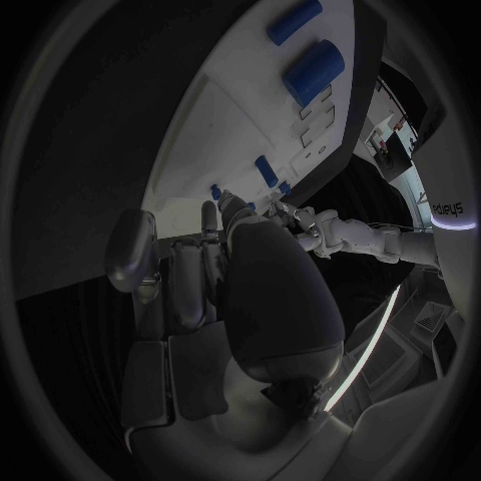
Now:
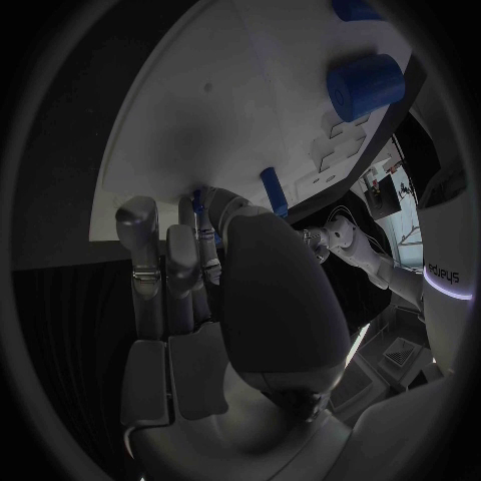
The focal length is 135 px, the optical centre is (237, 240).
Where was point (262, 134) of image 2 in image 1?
[247, 137]
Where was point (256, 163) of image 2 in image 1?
[249, 156]
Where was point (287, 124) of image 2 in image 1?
[265, 123]
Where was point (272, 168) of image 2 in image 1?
[263, 156]
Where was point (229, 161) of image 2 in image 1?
[231, 160]
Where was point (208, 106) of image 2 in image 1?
[212, 133]
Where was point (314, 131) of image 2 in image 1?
[289, 119]
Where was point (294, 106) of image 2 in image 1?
[266, 110]
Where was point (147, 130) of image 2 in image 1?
[181, 154]
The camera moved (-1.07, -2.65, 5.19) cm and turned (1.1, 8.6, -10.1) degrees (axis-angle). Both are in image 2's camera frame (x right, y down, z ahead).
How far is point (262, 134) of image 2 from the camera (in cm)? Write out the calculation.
Match in image 1: (247, 137)
Lens distortion: too large to triangulate
Depth ≈ 8.6 cm
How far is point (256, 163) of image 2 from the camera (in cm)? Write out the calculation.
Match in image 1: (249, 156)
Lens distortion: too large to triangulate
Depth ≈ 11.4 cm
